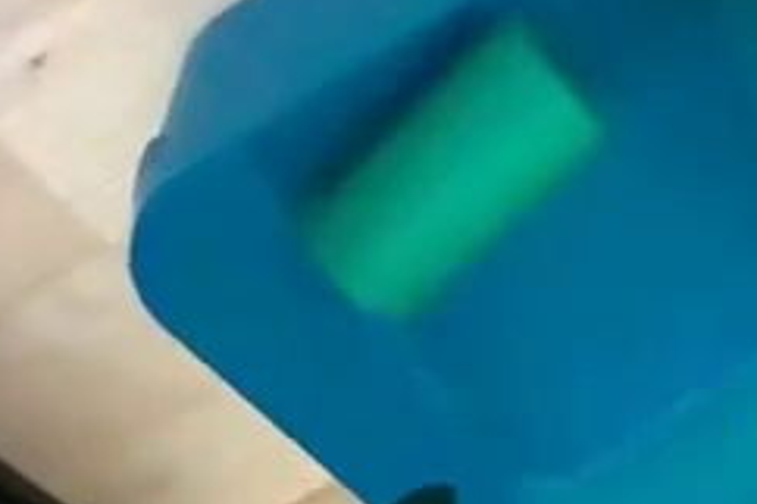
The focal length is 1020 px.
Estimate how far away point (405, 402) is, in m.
0.259
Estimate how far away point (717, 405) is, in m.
0.300
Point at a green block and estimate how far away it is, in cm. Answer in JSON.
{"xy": [445, 170], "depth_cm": 19.3}
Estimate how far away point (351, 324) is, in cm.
24.0
